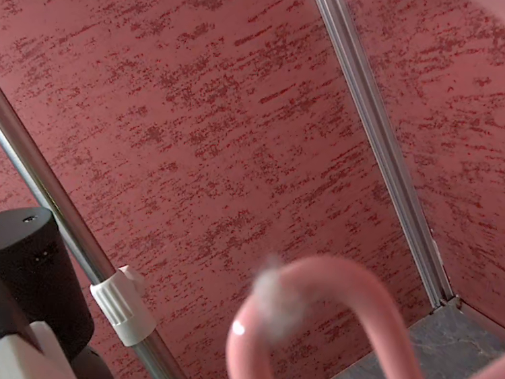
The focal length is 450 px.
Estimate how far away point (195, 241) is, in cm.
75.0
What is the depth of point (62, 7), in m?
0.62
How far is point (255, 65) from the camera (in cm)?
70.9
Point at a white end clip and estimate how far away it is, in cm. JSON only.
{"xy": [120, 292], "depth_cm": 33.3}
